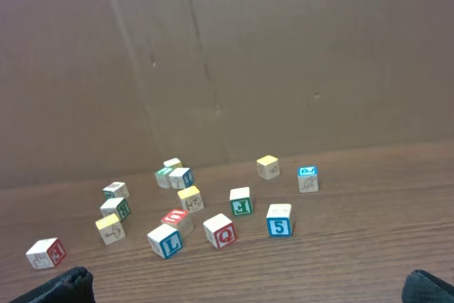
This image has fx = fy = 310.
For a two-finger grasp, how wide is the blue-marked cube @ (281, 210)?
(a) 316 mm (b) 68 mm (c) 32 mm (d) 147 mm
c
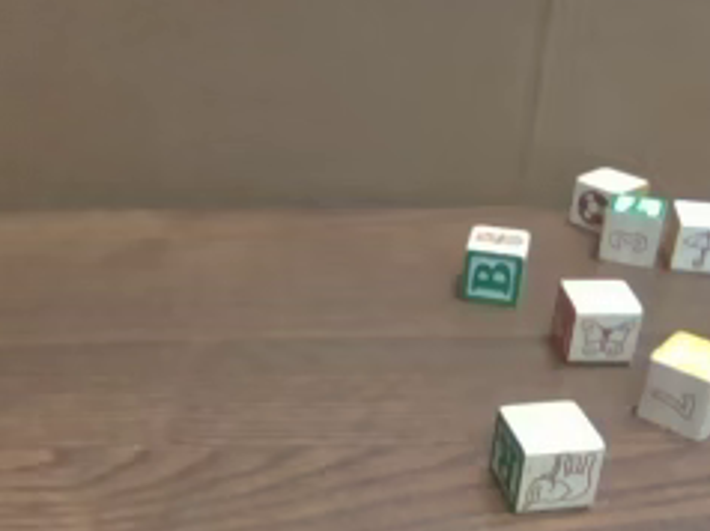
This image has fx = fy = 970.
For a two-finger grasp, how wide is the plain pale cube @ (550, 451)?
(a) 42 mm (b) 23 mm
a
